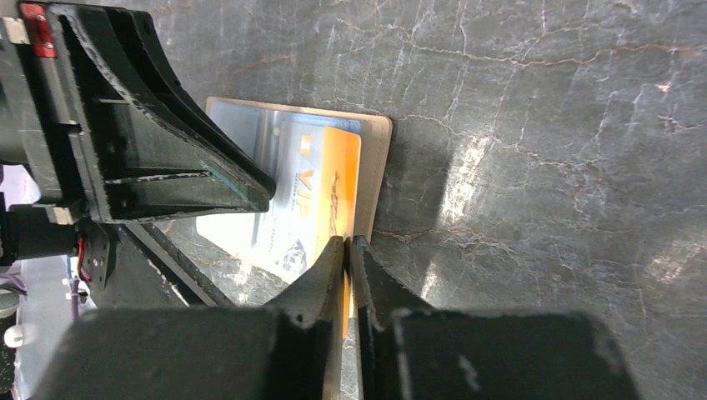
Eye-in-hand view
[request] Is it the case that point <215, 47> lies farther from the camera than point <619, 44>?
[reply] Yes
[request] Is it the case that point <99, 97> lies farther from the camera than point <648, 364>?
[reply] Yes
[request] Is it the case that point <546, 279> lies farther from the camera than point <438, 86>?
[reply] No
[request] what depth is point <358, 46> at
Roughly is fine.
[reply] The camera is 18 centimeters from point <358, 46>.
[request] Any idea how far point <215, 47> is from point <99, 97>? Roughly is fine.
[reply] Around 12 centimeters.
